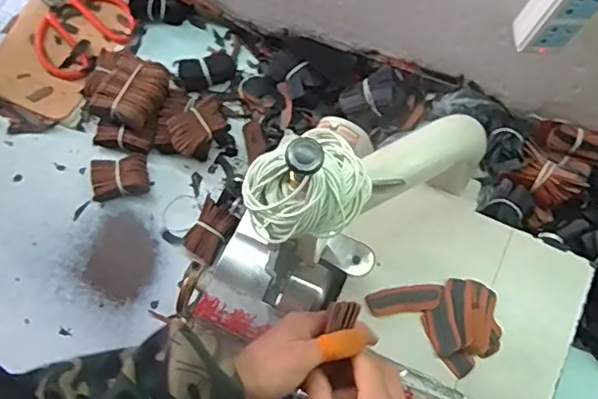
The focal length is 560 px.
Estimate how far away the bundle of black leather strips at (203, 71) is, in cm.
72.6
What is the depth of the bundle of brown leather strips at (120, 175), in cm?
69.3
